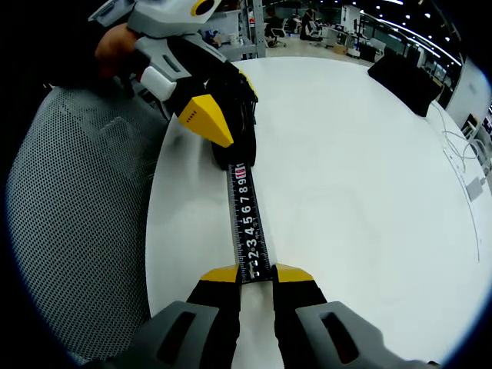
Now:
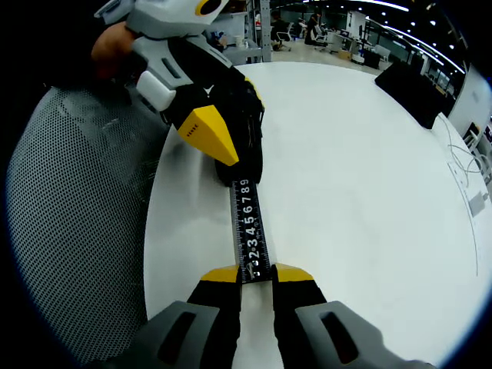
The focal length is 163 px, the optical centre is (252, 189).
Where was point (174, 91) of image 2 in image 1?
[174, 83]
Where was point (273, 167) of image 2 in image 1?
[271, 156]
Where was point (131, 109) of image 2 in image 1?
[133, 106]
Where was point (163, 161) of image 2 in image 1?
[164, 152]
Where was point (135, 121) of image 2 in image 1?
[136, 119]
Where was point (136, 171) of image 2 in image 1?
[138, 166]
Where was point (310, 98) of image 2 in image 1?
[306, 90]
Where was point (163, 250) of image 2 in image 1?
[167, 240]
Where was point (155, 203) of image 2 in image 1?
[158, 195]
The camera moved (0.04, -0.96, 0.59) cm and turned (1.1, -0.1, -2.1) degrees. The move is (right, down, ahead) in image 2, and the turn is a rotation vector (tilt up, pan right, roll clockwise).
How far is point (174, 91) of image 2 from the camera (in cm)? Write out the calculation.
Same point in image 1: (174, 83)
Lens distortion: too large to triangulate
Estimated depth ≈ 8.6 cm
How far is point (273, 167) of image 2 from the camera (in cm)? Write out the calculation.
Same point in image 1: (271, 156)
Lens distortion: small
With the camera's turn undone = (271, 156) rotated by (-1.1, 0.1, 2.1) degrees = (272, 160)
Shift in y = 160 - 167 = -7 px, too small to triangulate
Estimated depth ≈ 17.7 cm
